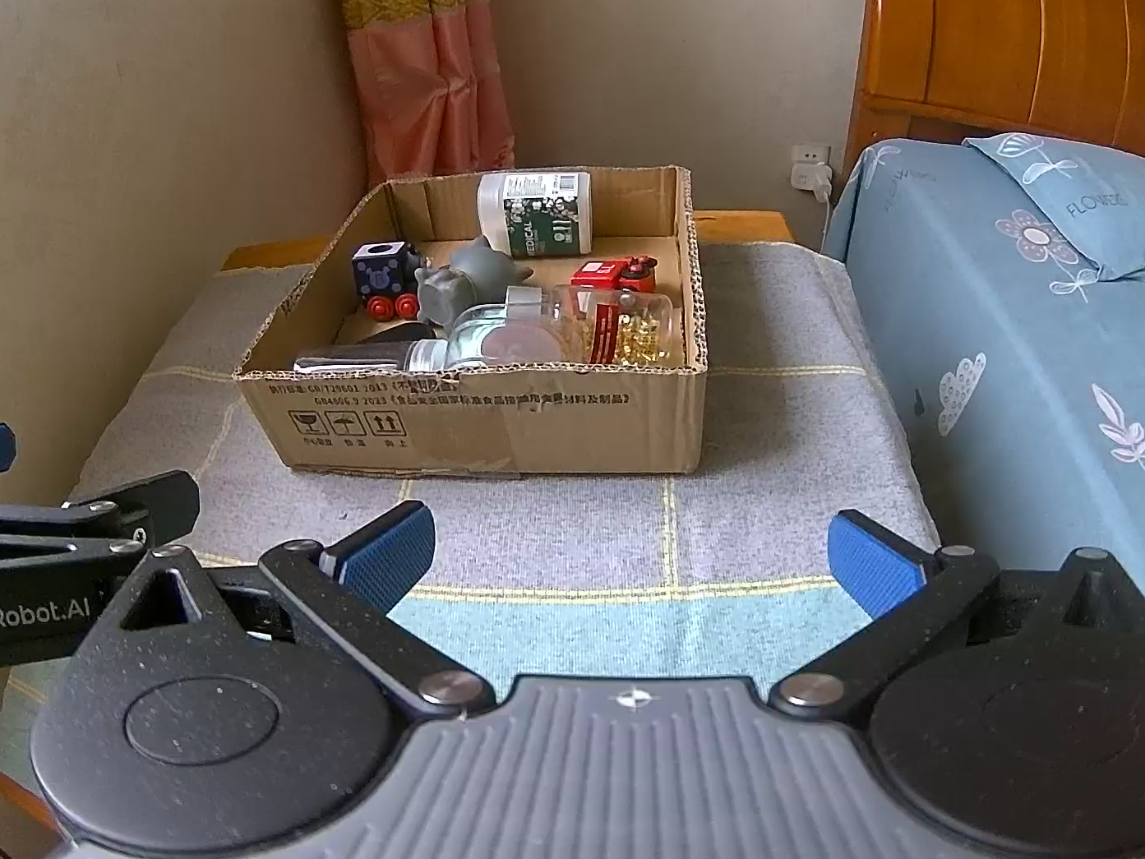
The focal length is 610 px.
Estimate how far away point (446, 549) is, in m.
0.30
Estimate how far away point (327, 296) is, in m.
0.38
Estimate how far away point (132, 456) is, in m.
0.33
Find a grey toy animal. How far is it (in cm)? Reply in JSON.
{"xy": [478, 274], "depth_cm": 38.8}
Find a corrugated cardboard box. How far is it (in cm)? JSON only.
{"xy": [533, 419], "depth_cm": 29.6}
